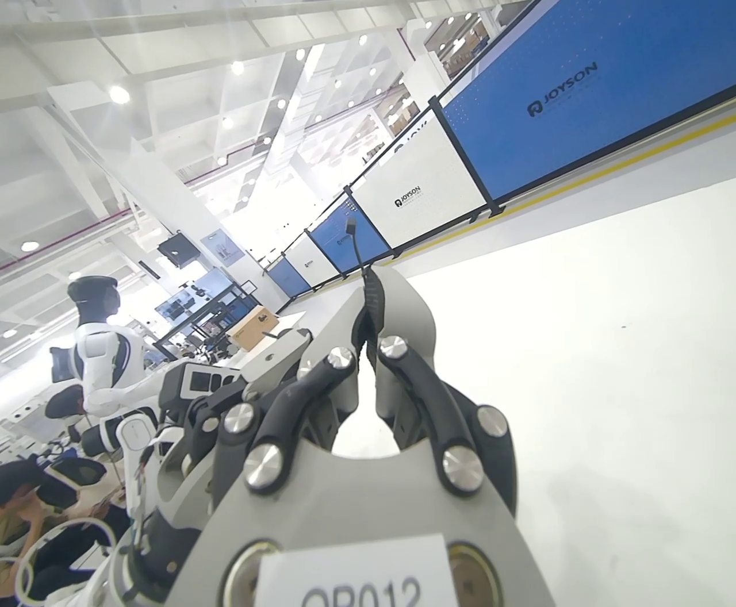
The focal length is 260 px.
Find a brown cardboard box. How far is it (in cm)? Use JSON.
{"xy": [246, 334], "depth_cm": 156.9}
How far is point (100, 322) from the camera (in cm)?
121.3
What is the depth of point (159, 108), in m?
4.502
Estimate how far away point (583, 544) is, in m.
0.150
